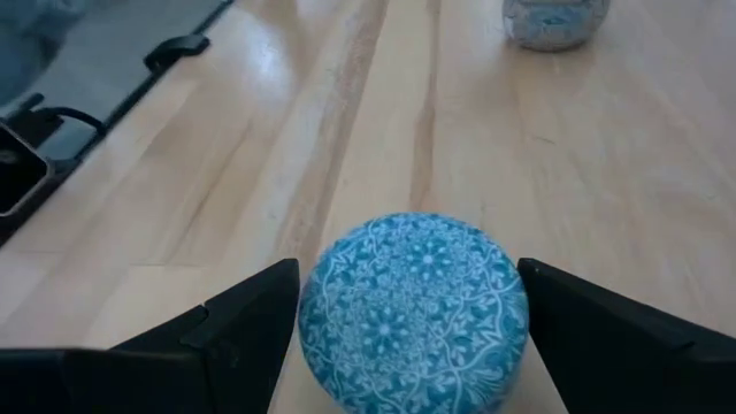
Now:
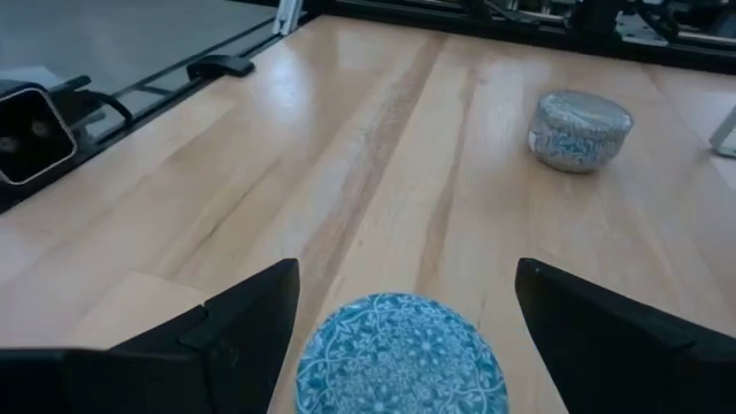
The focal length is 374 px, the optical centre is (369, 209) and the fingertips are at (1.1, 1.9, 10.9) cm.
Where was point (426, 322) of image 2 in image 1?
[425, 236]
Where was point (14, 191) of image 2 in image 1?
[7, 223]
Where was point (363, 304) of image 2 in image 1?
[358, 232]
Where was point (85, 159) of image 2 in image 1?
[66, 175]
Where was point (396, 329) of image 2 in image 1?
[394, 249]
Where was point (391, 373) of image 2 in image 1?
[394, 293]
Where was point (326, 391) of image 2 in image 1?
[326, 324]
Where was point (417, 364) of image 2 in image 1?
[420, 279]
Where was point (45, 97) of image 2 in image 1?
[5, 127]
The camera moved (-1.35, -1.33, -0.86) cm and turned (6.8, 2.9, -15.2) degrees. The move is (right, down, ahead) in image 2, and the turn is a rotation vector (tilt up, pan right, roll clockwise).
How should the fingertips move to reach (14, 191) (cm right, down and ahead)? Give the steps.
In image 1: (7, 223)
Lens distortion: small
Without the rotation = (7, 223) rotated by (-6.8, -2.9, 15.2) degrees = (-26, 166)
Shift in x = -26 - 14 = -40 px
Pixels from centre = -26 - 369 = -395 px
Depth = (focal length · move right - pixels from centre · move ahead) / shift = (374 · (-1.35) - (-395) · (-0.86)) / (-40) = (-504.9 - 339.7) / (-40) = -844.6 / (-40) = 21.1 cm
Right of the camera ≈ -20.3 cm
Down from the camera ≈ -1.1 cm
From the fingertips = (right, down, depth) - fingertips = (-20.3, -1.1, 21.1) - (1.1, 1.9, 10.9) = (-21.4, -3.0, 10.2) cm
Would the fingertips close on that exact spot? no
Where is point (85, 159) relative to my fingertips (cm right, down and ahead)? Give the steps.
In image 1: (66, 175)
Lens distortion: small
Without the rotation = (66, 175) rotated by (-6.8, -2.9, 15.2) degrees = (53, 136)
Shift in x = 53 - 85 = -32 px
Pixels from centre = 53 - 369 = -316 px
Depth = (focal length · move right - pixels from centre · move ahead) / shift = (374 · (-1.35) - (-316) · (-0.86)) / (-32) = (-504.9 - 271.76) / (-32) = -776.66 / (-32) = 24.3 cm
Right of the camera ≈ -18.7 cm
Down from the camera ≈ -3.3 cm
From the fingertips = (right, down, depth) - fingertips = (-18.7, -3.3, 24.3) - (1.1, 1.9, 10.9) = (-19.8, -5.2, 13.4) cm
Would the fingertips close on that exact spot? no
